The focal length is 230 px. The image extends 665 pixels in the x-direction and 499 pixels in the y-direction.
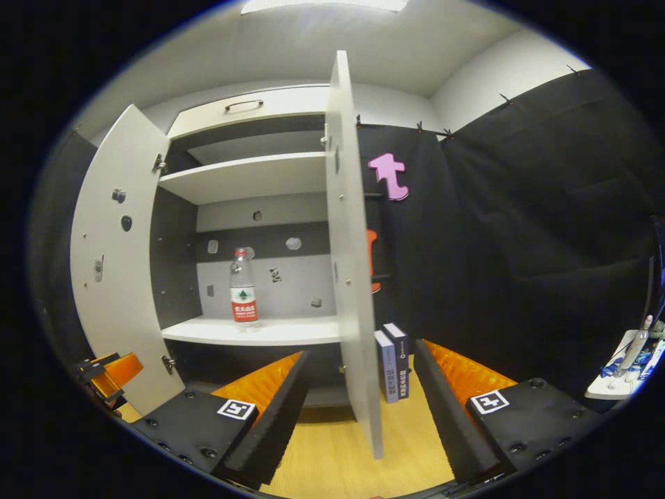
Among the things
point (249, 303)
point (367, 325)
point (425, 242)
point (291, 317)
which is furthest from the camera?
point (425, 242)

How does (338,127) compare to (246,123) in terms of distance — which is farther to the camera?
(246,123)

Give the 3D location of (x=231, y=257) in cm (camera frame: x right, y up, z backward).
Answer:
(-38.8, -3.2, -78.1)

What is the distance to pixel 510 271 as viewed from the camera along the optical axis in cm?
80.2

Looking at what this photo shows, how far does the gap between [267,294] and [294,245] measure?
0.756 feet

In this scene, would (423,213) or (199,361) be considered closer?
(199,361)

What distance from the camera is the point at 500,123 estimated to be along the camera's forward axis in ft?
2.316

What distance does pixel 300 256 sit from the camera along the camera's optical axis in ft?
2.695

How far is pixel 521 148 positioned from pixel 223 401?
1236 mm

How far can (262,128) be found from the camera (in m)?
0.575

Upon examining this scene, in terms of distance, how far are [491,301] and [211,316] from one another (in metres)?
1.292

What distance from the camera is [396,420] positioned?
19.12 inches

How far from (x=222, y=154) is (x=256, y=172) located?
27.2 centimetres

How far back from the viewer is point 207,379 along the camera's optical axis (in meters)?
0.557

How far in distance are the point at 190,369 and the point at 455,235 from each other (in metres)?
1.417

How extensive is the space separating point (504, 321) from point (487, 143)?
42.40 inches

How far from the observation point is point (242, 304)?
519 mm

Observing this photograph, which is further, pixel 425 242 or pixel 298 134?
pixel 425 242

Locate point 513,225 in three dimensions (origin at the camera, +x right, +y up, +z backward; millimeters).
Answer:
(844, 137, -779)

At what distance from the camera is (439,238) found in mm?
1079

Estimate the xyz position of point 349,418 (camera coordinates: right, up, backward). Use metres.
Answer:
(0.036, -0.632, -0.529)

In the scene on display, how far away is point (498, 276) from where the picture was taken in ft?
2.858

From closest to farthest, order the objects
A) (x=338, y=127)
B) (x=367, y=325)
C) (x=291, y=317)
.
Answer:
(x=367, y=325) → (x=338, y=127) → (x=291, y=317)
